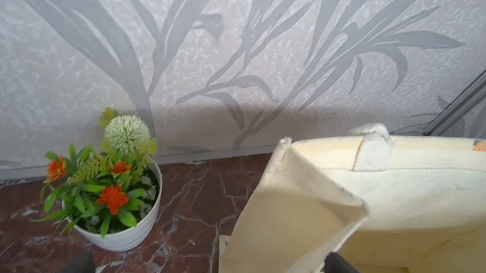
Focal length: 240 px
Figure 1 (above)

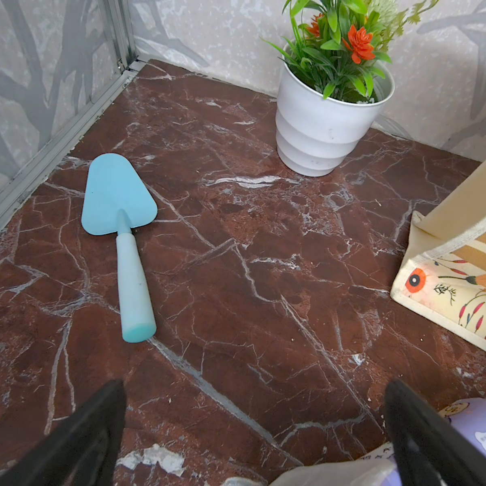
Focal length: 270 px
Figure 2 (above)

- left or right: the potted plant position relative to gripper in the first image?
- Left
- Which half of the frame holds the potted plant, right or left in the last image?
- Right
